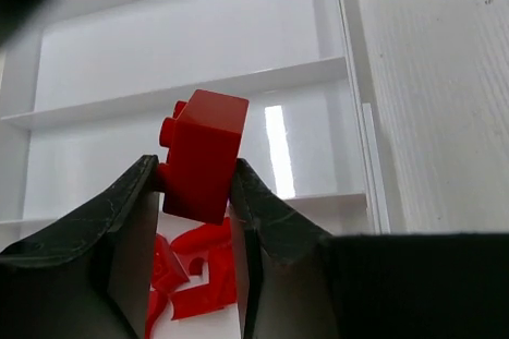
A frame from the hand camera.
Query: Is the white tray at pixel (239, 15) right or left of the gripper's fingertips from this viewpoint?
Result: right
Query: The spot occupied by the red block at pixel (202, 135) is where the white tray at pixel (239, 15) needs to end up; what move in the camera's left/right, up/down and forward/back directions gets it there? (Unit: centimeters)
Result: 2.4 cm to the left, then 7.9 cm down, then 20.0 cm back
